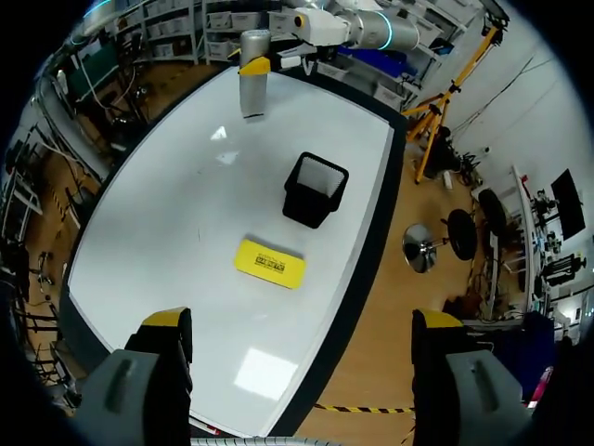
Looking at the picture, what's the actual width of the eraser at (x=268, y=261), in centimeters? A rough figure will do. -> 5 cm
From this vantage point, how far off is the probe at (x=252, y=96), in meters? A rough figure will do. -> 0.30 m
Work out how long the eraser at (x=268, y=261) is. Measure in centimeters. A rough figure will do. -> 11 cm
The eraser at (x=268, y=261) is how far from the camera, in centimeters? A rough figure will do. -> 30 cm
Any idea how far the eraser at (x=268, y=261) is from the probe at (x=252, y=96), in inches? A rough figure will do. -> 12 in
